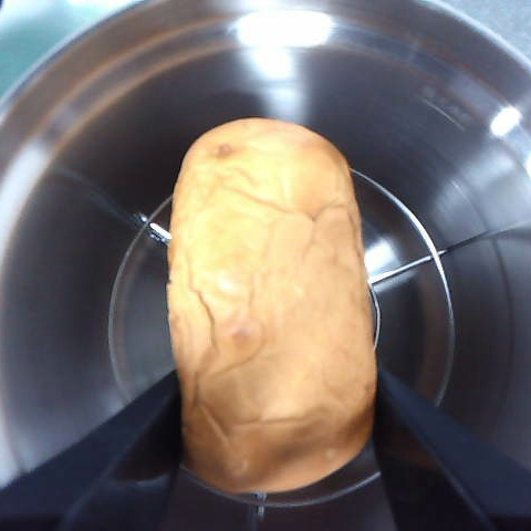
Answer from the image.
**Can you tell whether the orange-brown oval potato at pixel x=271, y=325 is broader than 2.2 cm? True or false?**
True.

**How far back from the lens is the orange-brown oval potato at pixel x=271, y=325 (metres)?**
0.091 m.

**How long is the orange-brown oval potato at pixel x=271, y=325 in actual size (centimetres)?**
7.5 cm.

